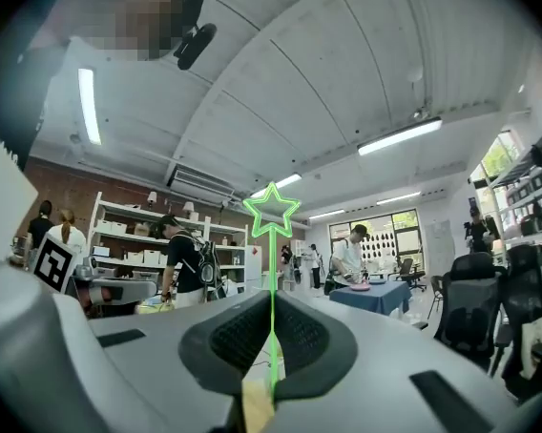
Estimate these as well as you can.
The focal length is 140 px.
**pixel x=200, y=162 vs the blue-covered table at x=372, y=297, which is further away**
pixel x=200, y=162

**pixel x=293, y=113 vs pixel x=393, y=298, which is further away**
pixel x=293, y=113

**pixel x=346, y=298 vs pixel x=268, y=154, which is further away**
pixel x=268, y=154

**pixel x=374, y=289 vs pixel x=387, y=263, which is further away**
pixel x=387, y=263

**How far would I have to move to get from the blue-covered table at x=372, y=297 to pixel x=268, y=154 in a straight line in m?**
about 2.58 m

